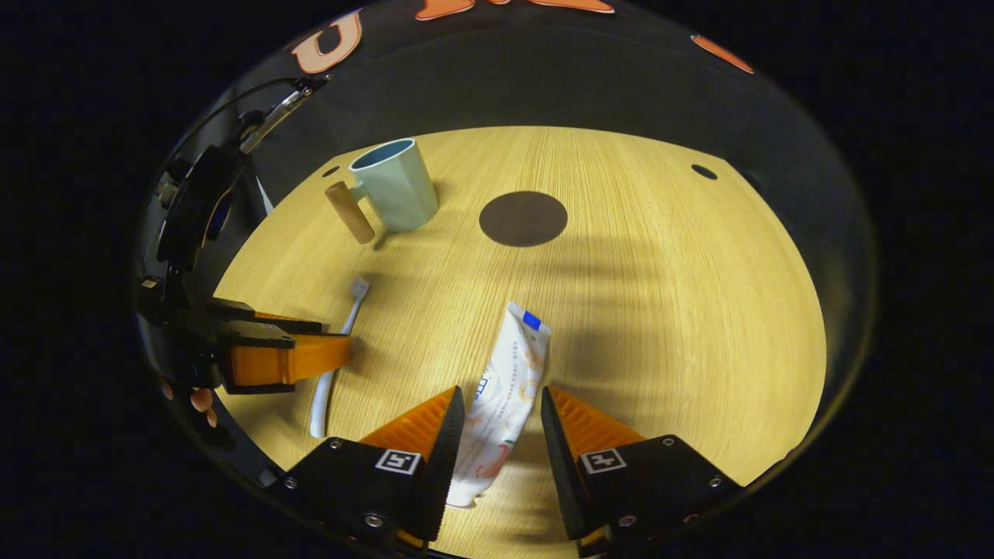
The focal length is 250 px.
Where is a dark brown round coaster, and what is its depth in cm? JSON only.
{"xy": [523, 219], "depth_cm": 26.0}
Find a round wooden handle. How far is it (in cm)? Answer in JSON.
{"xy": [350, 213], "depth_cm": 20.7}
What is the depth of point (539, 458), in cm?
13.4
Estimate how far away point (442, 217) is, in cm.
28.3
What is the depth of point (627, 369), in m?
0.161
